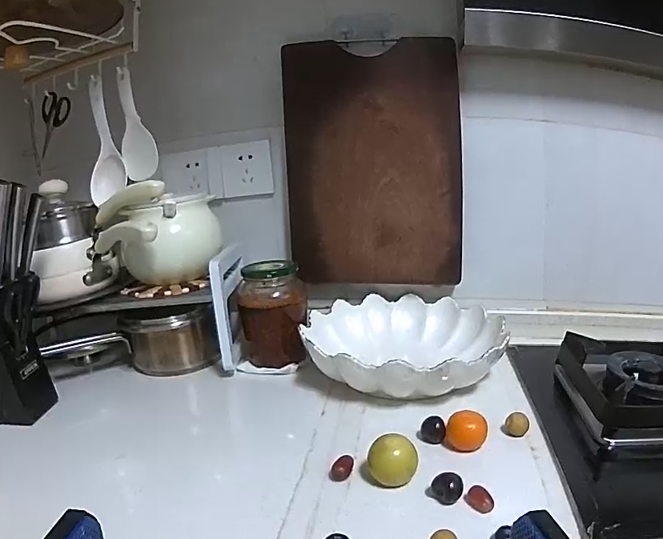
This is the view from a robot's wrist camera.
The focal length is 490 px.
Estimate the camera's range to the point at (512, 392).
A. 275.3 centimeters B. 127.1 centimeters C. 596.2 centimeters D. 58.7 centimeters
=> D
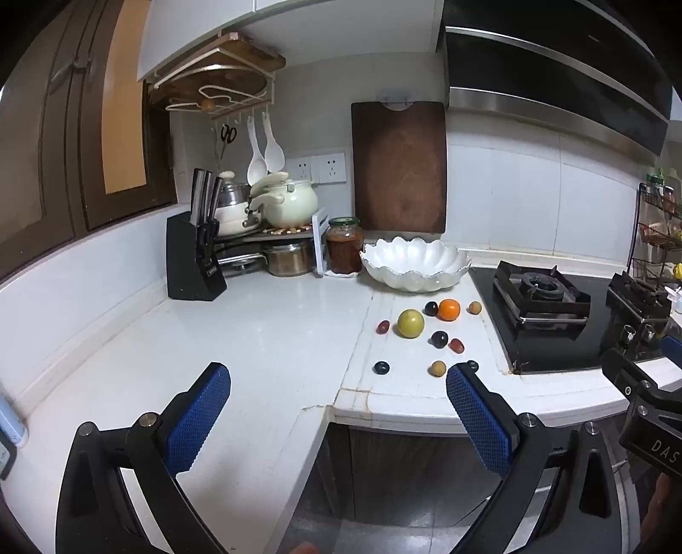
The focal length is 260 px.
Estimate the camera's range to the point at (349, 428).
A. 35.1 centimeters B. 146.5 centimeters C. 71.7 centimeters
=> A
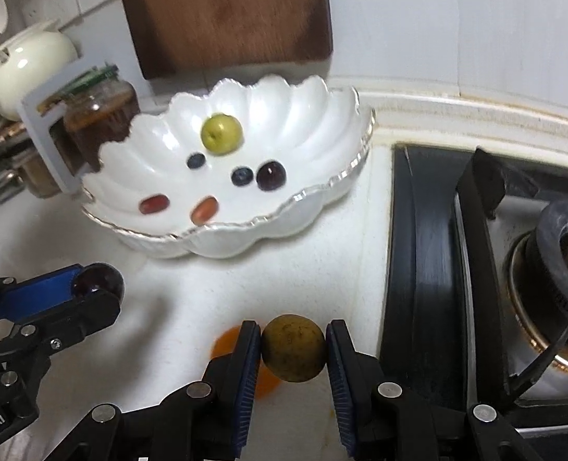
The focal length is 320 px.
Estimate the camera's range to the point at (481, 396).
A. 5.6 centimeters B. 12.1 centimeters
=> B
